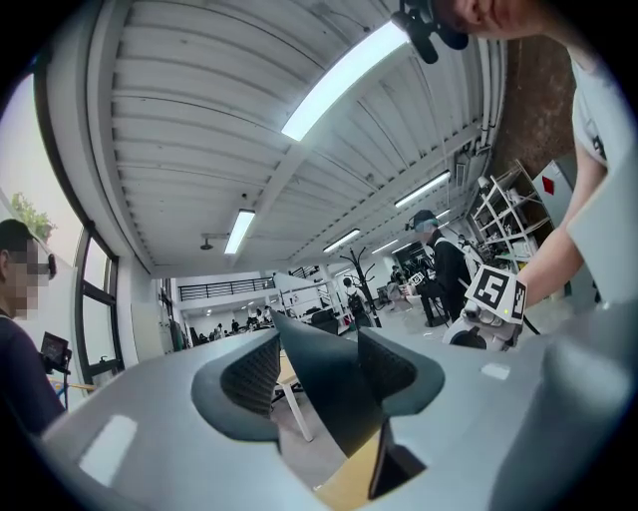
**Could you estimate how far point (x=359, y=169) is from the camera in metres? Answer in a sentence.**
I'd estimate 2.06 m.

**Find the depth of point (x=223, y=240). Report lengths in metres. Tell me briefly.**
About 2.66 m from the camera.

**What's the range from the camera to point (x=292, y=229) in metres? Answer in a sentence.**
The depth is 3.18 m.

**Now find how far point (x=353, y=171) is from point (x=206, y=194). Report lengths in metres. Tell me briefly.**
Best guess: 2.07 m.

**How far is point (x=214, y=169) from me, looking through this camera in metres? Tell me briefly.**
1.33 m, roughly.

